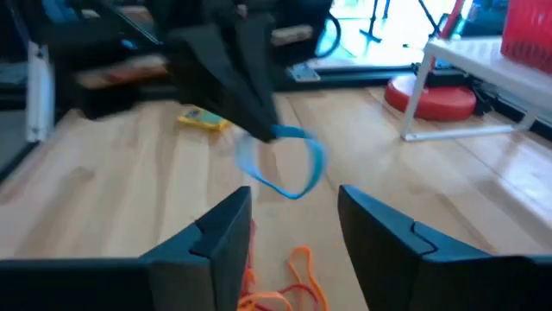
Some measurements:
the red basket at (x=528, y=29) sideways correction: Right by 8.6 inches
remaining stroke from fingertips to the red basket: 7.1 inches
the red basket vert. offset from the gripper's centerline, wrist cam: Up by 2.8 inches
